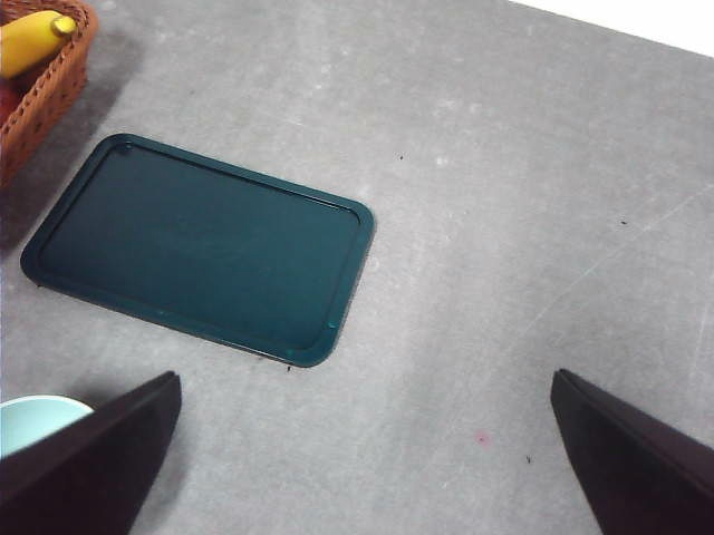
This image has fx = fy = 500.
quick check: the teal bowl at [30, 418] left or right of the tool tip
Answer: Left, as far as I can tell.
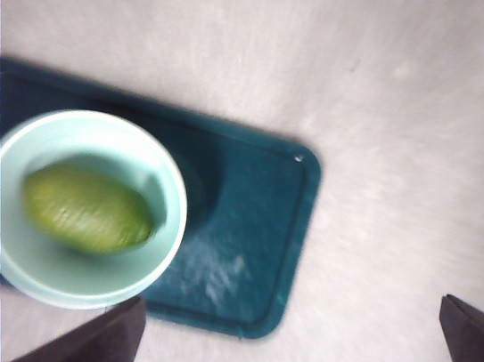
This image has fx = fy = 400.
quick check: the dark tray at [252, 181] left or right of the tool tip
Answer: Left, as far as I can tell.
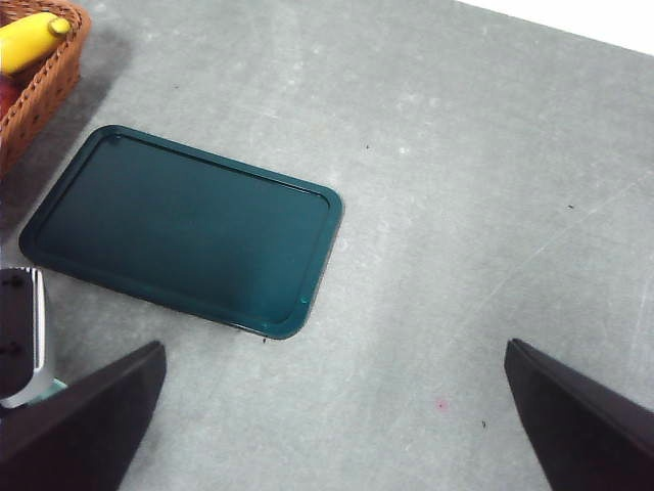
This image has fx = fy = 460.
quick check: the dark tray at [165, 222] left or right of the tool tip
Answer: Left, as far as I can tell.
